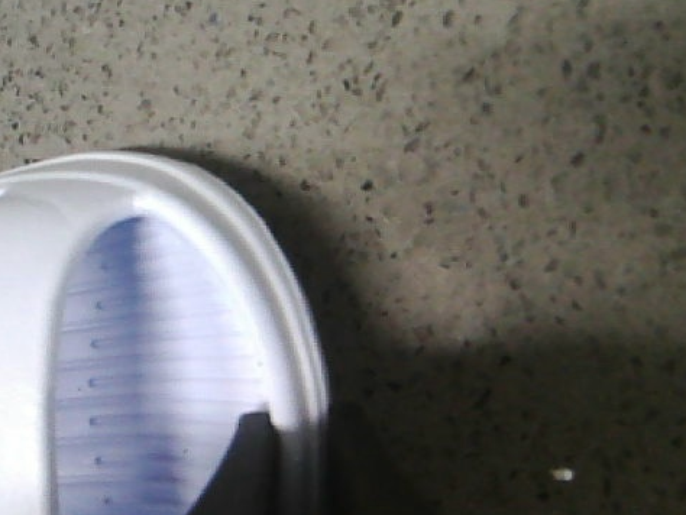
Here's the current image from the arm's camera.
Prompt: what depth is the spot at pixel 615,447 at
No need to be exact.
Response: Somewhere near 12 cm.

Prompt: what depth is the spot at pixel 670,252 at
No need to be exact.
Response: Somewhere near 12 cm.

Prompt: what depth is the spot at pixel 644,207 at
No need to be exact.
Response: Somewhere near 13 cm.

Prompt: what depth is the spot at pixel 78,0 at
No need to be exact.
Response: Somewhere near 18 cm.

